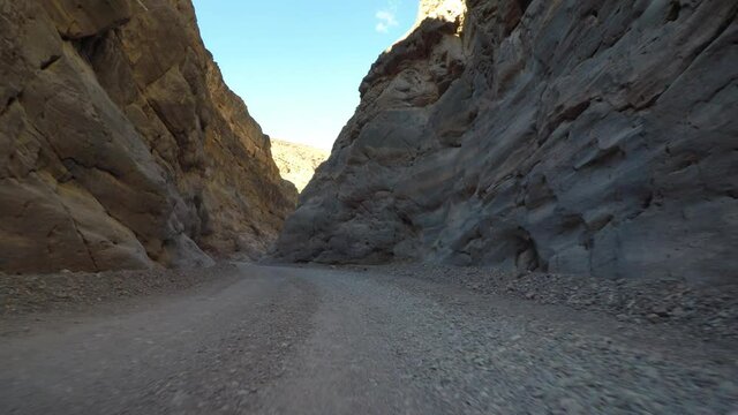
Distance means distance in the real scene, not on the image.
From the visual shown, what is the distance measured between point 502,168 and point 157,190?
50.7 feet

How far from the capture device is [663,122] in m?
10.2

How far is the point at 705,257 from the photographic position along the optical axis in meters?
8.09

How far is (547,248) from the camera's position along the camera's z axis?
1398 cm

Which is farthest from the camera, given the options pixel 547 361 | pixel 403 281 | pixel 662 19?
pixel 403 281

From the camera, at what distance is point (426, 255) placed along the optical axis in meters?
25.9

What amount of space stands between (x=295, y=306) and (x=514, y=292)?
245 inches

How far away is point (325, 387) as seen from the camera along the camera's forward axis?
446 cm

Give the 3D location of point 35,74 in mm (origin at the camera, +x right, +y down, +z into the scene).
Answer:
(-10338, -4125, 12914)

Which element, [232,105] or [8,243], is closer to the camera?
[8,243]

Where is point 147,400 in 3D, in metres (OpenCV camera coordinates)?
(-2.10, 1.82, 3.94)

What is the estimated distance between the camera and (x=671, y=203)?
9391 mm

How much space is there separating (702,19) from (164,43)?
28776 millimetres

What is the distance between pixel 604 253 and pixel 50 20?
19.7m

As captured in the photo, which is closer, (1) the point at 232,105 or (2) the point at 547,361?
(2) the point at 547,361

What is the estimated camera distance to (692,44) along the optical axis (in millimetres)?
9930

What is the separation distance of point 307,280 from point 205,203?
92.8 feet

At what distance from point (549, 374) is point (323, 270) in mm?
24432

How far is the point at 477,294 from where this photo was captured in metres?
12.6

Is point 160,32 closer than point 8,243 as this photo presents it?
No

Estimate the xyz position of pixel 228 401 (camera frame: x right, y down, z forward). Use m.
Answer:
(-1.34, 1.85, 3.97)

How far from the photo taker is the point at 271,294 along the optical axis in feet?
41.8

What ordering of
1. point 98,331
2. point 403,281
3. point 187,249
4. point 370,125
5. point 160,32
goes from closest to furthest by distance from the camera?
1. point 98,331
2. point 403,281
3. point 187,249
4. point 160,32
5. point 370,125
